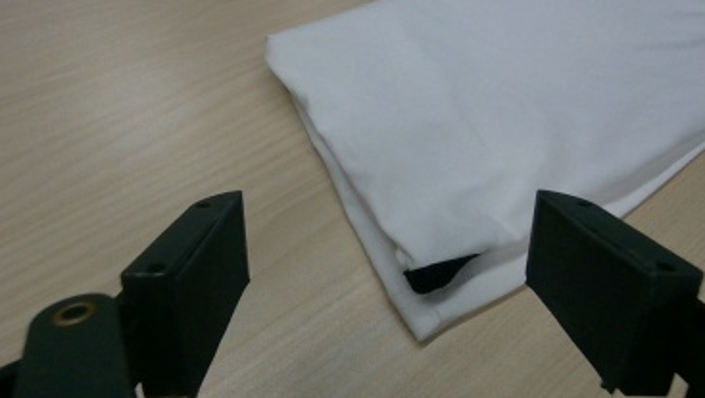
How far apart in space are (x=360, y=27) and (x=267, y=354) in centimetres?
19.5

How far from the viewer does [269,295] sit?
15.8cm

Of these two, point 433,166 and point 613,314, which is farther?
point 433,166

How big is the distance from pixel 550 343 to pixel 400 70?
15.6cm

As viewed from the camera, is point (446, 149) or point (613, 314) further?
point (446, 149)

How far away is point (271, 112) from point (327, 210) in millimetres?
69

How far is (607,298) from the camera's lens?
0.074 meters

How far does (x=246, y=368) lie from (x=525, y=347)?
9.6cm

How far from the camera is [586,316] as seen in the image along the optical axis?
0.080 m

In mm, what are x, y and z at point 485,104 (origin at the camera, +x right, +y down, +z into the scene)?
(69, -49, 215)

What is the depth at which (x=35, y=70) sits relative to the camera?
0.239 metres

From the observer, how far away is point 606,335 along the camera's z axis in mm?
75

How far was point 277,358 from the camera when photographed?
0.474 feet

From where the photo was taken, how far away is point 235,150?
0.660 ft

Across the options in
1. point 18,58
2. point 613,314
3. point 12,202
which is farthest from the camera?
point 18,58

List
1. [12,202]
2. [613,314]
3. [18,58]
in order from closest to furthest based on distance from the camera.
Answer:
1. [613,314]
2. [12,202]
3. [18,58]

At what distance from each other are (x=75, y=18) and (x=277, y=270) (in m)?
0.239

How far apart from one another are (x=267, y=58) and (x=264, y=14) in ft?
0.222

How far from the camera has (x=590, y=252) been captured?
78 mm

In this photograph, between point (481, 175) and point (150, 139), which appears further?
point (150, 139)

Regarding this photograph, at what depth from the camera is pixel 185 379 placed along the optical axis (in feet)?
0.233

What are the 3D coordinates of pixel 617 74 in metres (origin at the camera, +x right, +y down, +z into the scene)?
(0.150, -0.071, 0.231)

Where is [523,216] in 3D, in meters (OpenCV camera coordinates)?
(0.071, 0.007, 0.174)
